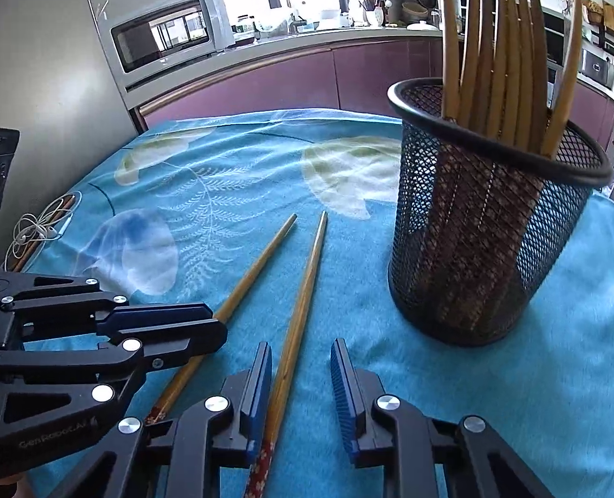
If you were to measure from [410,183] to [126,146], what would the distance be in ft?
1.710

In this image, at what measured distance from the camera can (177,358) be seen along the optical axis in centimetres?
10.8

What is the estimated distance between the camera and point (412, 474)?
47mm

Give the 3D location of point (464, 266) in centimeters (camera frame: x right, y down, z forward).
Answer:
(5.8, 0.5, 9.5)

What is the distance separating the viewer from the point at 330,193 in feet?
0.707

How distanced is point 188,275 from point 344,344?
115 millimetres

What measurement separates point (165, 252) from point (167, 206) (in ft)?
0.218

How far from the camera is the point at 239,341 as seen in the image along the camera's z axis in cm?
13.8

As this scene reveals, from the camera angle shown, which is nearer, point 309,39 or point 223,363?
point 223,363

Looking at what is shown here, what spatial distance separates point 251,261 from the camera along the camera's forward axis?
0.177 meters

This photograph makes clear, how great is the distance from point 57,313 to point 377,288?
0.165 meters

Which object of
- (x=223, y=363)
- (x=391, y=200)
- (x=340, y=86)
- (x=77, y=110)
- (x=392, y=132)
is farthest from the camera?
(x=340, y=86)

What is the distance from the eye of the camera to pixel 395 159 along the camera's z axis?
0.241m

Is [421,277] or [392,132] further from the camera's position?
[392,132]

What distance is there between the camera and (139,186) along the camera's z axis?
288 mm

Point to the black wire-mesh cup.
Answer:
(483,245)

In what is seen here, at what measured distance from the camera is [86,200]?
305 mm

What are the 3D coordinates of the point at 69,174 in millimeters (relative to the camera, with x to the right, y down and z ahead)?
(-434, -153, 387)
